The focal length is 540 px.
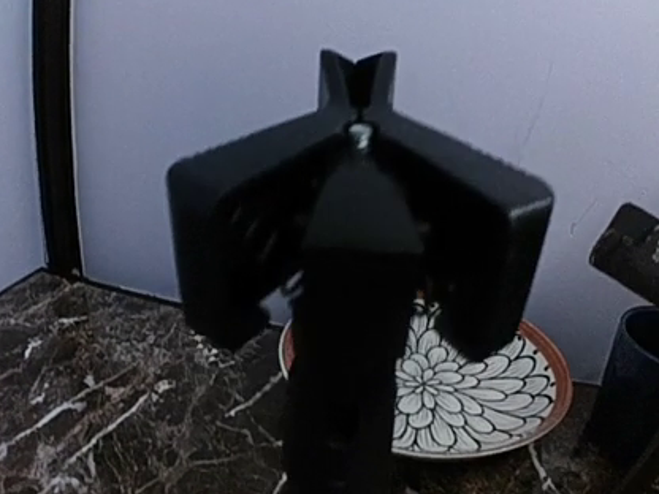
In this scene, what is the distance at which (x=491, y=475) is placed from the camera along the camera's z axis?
307 millimetres

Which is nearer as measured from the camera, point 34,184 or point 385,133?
point 385,133

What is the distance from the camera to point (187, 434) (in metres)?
0.325

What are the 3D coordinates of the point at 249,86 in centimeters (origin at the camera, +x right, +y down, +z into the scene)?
(-7.1, -14.3, 46.8)

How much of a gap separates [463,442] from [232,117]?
0.339 metres

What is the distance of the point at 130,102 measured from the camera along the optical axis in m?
0.509

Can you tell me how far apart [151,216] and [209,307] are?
1.679 ft

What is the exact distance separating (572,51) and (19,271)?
0.574 meters

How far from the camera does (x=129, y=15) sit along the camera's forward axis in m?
0.476

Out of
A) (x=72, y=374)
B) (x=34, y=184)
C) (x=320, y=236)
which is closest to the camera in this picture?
(x=320, y=236)

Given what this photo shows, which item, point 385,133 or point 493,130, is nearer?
point 385,133

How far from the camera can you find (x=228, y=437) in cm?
32.8

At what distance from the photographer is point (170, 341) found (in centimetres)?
42.1

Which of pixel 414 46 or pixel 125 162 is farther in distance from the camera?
pixel 125 162

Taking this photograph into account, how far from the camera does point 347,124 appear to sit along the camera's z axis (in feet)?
0.268

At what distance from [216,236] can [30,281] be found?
1.682ft

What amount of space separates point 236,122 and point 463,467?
347 millimetres

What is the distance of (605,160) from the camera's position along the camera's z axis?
0.403 m

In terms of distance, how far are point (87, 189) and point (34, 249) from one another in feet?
0.299

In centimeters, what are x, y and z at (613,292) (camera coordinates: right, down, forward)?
(25.2, 4.0, 43.6)

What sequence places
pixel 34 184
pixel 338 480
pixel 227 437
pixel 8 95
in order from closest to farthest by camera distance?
pixel 338 480 < pixel 227 437 < pixel 8 95 < pixel 34 184

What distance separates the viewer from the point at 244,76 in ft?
1.532

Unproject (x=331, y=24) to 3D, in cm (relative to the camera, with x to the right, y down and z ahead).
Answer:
(0.2, -18.6, 42.9)
